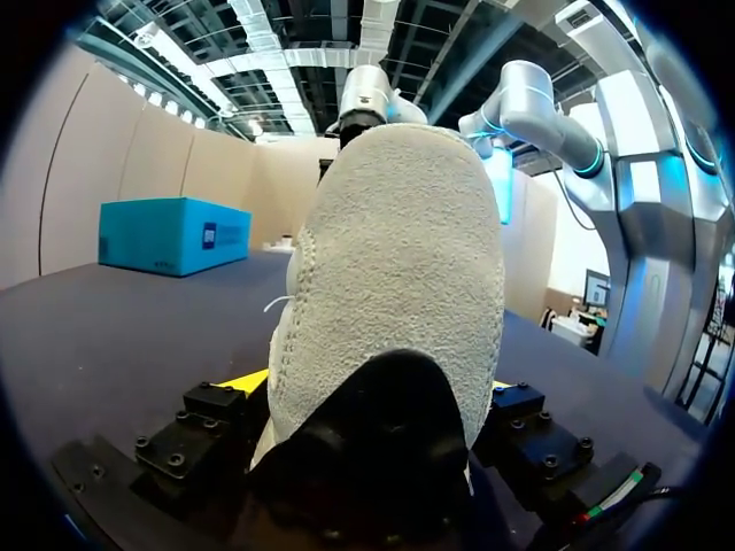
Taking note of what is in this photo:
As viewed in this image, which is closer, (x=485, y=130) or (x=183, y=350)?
(x=183, y=350)

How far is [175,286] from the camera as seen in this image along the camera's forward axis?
0.945ft

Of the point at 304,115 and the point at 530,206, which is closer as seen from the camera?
the point at 530,206

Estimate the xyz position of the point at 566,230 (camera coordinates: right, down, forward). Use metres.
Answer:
(2.450, -0.620, 2.162)

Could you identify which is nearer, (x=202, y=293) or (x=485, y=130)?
(x=202, y=293)

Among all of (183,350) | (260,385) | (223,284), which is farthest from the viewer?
(223,284)

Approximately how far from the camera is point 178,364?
12.7cm

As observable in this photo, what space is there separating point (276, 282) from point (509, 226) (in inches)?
93.44

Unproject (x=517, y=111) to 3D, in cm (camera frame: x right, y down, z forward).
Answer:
(29.6, -33.0, 31.7)

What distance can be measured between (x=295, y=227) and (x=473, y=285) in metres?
2.415

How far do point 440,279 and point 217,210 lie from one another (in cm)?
54.3

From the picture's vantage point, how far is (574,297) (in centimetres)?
190.1

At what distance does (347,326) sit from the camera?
0.054 meters

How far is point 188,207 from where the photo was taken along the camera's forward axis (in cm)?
32.6

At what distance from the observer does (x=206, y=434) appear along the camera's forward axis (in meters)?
0.047

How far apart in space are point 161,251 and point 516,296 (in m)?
2.806

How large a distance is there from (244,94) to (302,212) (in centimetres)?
398.9

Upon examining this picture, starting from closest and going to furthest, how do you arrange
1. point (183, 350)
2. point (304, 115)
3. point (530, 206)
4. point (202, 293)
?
point (183, 350)
point (202, 293)
point (530, 206)
point (304, 115)

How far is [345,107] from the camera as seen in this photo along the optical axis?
377mm

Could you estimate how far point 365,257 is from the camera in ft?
0.177

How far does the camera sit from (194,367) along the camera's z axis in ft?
0.429

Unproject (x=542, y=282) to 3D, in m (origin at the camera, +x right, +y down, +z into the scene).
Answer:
(2.117, 0.023, 2.351)

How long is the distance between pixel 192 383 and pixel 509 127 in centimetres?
60.1
